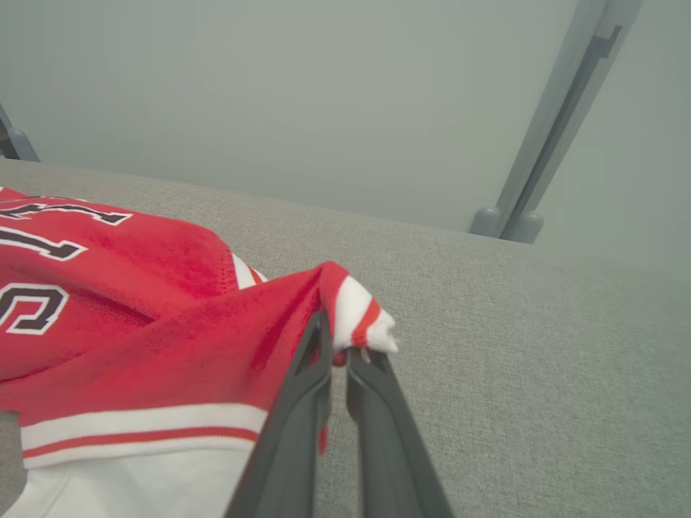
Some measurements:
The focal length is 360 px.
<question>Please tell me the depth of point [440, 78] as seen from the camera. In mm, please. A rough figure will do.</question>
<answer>Approximately 470 millimeters</answer>
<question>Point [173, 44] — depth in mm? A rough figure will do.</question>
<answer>Approximately 481 millimeters</answer>
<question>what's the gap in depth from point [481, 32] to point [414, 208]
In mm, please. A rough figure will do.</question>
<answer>Approximately 184 millimeters</answer>
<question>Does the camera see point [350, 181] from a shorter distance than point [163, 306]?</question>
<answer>No</answer>
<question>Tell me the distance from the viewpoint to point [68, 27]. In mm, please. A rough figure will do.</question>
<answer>Approximately 476 millimeters</answer>
